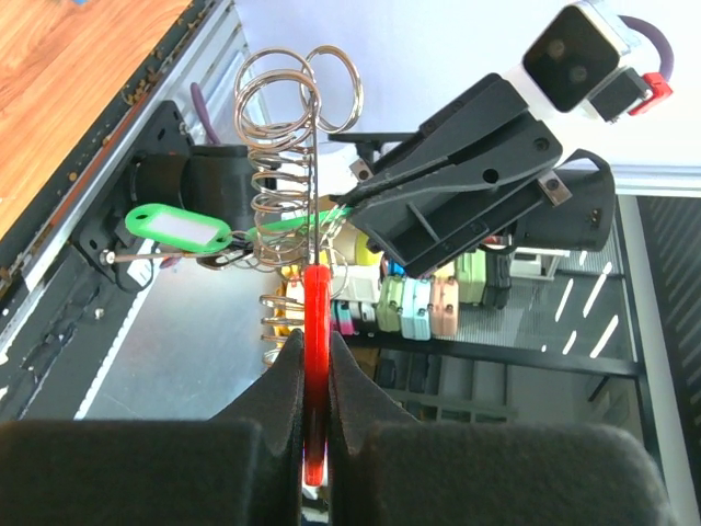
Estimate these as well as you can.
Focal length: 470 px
The spot at (182, 43) has a depth from the camera of 0.538 metres.
The spot at (642, 231) has a depth from the camera of 4.043 metres.
The spot at (495, 96) has a depth from the camera of 0.249 metres.
The spot at (428, 167) has a depth from the camera of 0.226 metres.
